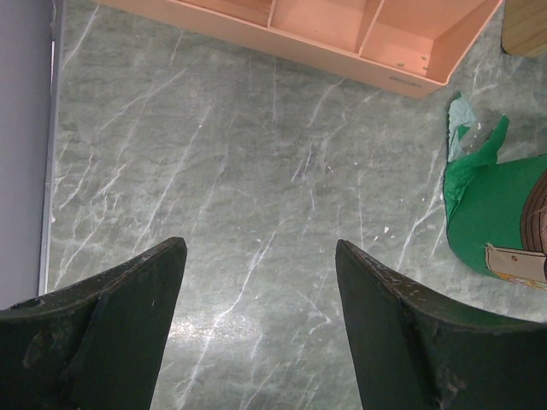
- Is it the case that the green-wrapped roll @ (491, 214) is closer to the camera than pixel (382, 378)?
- no
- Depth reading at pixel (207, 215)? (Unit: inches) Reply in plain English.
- About 12.2 in.
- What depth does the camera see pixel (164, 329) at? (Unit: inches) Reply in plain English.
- It's roughly 4.8 in from the lens.
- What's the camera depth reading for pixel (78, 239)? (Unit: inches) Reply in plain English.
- I'd estimate 11.7 in.
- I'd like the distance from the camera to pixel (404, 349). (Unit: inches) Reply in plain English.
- Estimated at 3.1 in.
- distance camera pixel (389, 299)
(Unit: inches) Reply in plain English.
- 3.5 in, roughly.
